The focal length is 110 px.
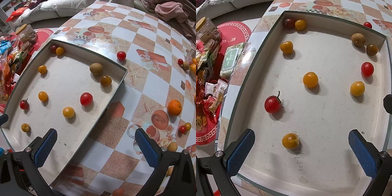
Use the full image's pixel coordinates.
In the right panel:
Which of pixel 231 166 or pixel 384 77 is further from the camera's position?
pixel 384 77

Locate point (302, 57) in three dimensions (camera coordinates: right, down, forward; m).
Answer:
(0.014, -0.066, 0.177)

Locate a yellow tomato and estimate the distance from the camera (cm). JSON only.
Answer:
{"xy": [290, 140], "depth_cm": 13.0}

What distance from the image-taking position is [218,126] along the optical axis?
17.9 cm

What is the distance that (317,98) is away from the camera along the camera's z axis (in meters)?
0.16

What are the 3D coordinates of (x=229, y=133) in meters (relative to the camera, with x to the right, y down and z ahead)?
(-0.091, 0.050, 0.136)

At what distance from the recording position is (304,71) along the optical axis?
0.560 ft

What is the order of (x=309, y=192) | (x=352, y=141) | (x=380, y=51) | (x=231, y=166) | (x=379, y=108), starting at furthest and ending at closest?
(x=380, y=51) → (x=379, y=108) → (x=309, y=192) → (x=352, y=141) → (x=231, y=166)

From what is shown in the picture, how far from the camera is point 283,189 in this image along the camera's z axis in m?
0.12

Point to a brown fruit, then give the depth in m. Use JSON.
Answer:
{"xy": [358, 39], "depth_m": 0.154}

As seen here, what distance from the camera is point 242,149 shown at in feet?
0.27

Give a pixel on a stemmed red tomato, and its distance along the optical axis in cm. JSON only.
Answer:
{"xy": [272, 104], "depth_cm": 14.4}

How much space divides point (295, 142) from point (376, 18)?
34.8 centimetres

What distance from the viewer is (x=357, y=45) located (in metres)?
0.17

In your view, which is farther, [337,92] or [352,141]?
[337,92]

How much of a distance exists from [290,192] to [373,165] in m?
0.12

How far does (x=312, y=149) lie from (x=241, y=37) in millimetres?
578

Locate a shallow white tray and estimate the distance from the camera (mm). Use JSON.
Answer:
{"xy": [386, 74], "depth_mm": 136}

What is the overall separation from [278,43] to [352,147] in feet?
0.66

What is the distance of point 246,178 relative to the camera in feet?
0.39

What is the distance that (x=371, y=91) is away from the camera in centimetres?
15.0
